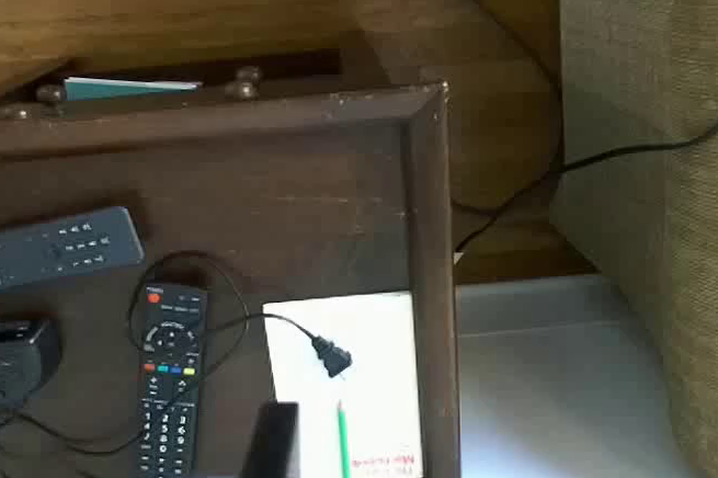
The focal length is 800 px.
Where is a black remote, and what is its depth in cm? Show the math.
Location: (170, 380)
Opposite edges: (144, 389), (200, 389)
Size in the image = 200 − 144 = 56 px
Actual size ≈ 4.6 cm
Distance from the camera = focal length × actual size / size in the image = 800 × 4.6 / 56 = 65.7 cm
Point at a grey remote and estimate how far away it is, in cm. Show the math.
Location: (32, 252)
Opposite edges: (24, 225), (35, 282)
Size in the image = √((35 − 24)² + (282 − 225)²) = 58 px
Actual size ≈ 4.5 cm
Distance from the camera = focal length × actual size / size in the image = 800 × 4.5 / 58 = 62.1 cm
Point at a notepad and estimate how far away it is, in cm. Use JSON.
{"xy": [366, 393], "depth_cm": 70.3}
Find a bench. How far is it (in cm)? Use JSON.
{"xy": [301, 206], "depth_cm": 63.4}
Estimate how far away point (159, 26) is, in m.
1.199
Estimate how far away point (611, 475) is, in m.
0.885
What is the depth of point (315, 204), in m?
0.634
